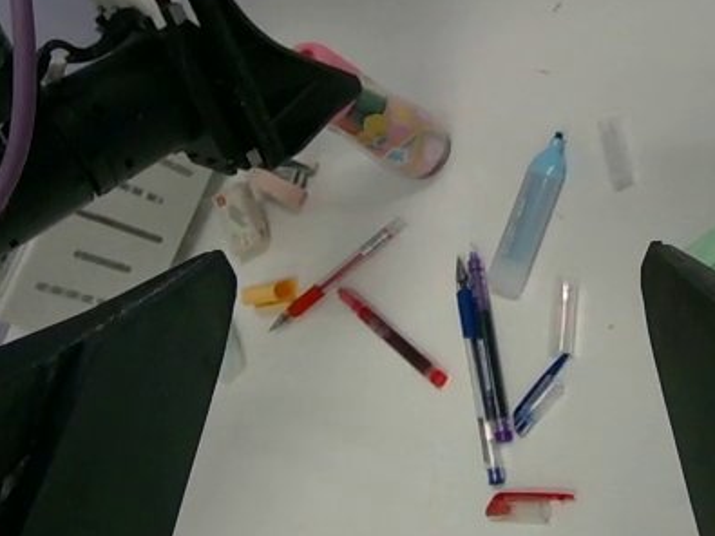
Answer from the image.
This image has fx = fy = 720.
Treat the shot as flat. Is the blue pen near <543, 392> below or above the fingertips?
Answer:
below
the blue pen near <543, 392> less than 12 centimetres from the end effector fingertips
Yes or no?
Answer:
no
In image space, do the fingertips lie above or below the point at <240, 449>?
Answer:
above
